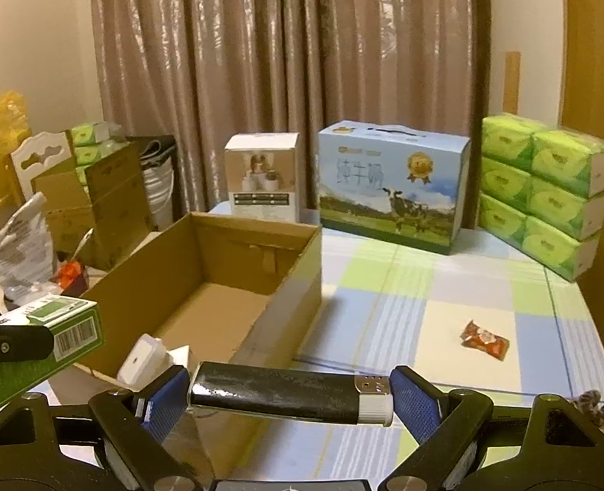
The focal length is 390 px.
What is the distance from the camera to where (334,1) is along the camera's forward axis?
1.350 meters

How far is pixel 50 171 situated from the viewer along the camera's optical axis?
4.127 feet

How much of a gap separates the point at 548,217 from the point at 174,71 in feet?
5.275

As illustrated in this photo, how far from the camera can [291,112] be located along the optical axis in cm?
159.1

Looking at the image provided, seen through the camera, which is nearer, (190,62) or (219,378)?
(219,378)

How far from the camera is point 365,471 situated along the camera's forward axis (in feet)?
1.132

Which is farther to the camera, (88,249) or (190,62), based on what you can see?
(190,62)

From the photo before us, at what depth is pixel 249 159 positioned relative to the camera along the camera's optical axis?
0.733m

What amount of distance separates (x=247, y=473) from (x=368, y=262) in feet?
1.447

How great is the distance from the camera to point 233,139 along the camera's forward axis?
2.538ft

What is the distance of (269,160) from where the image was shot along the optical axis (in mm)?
731

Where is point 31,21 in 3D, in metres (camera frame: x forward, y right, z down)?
(1.341, -1.266, -1.112)

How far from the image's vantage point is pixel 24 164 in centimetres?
125.2

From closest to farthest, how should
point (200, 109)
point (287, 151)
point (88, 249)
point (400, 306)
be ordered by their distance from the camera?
point (400, 306) → point (287, 151) → point (88, 249) → point (200, 109)

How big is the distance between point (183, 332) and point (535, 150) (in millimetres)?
669

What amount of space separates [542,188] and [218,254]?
0.588 metres

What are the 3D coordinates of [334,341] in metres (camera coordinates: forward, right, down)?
(0.525, 0.045, 0.129)

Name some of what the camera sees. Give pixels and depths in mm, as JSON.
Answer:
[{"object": "cardboard box", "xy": [205, 292], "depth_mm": 627}, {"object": "red candy wrapper", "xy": [484, 340], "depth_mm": 487}, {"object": "checked tablecloth", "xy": [423, 313], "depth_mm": 569}, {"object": "milk case", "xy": [391, 186], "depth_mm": 715}, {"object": "small white carton", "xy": [261, 176], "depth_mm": 746}, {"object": "white cap", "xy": [375, 409], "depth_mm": 125}]
